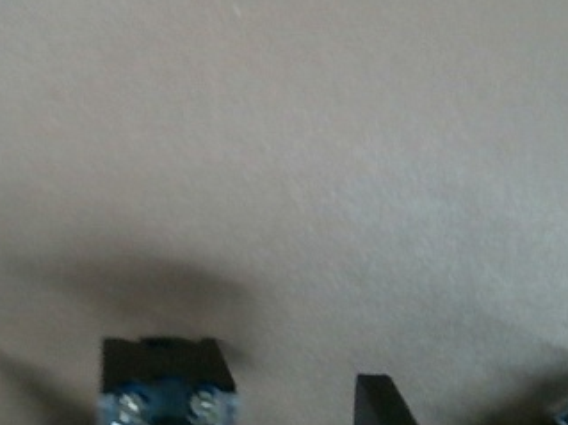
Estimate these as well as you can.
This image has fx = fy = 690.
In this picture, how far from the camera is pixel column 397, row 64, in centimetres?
18.4 cm
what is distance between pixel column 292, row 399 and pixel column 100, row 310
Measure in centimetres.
5.7 cm
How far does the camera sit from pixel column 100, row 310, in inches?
6.9 in
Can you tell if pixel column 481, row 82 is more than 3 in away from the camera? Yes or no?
yes
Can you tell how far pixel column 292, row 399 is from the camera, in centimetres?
19.1 cm
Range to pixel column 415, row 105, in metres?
0.187 m
